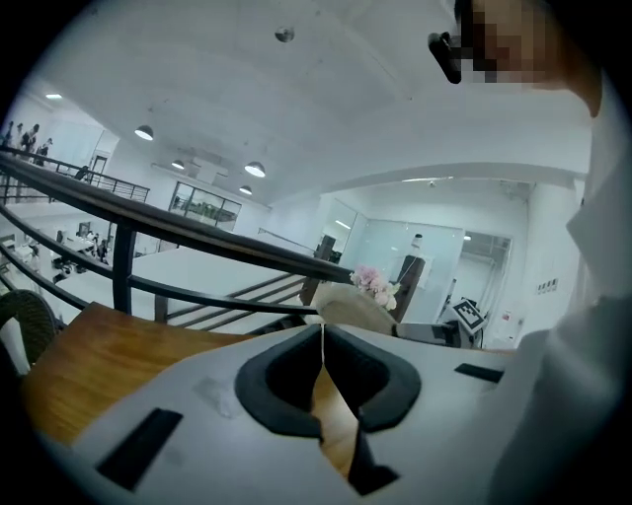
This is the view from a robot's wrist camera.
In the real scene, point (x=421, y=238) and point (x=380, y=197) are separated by 117 in, point to point.
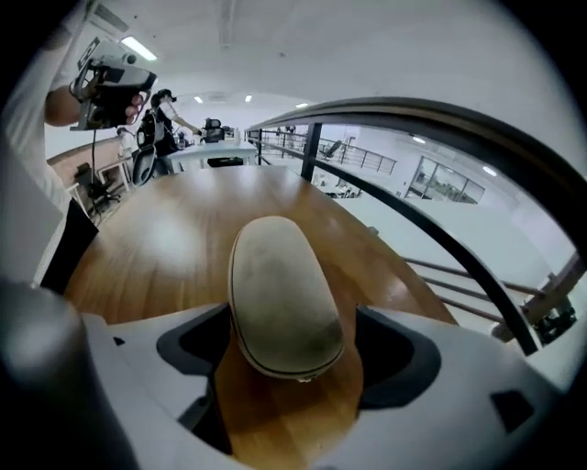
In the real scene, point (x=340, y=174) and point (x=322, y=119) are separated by 10 in, point to point.
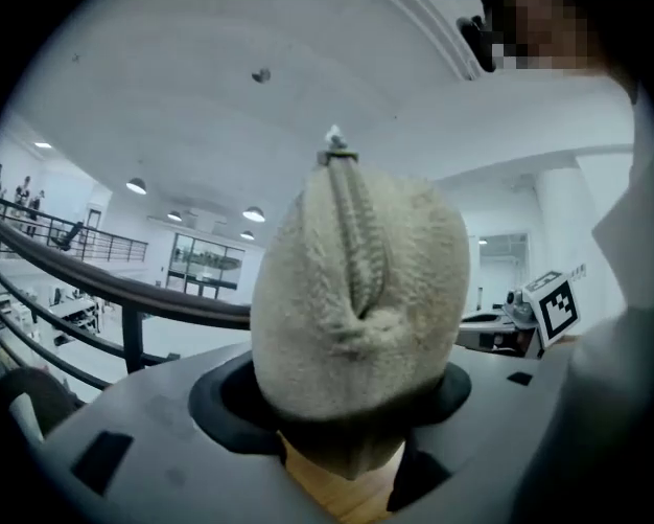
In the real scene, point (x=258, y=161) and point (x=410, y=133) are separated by 117 in, point to point.
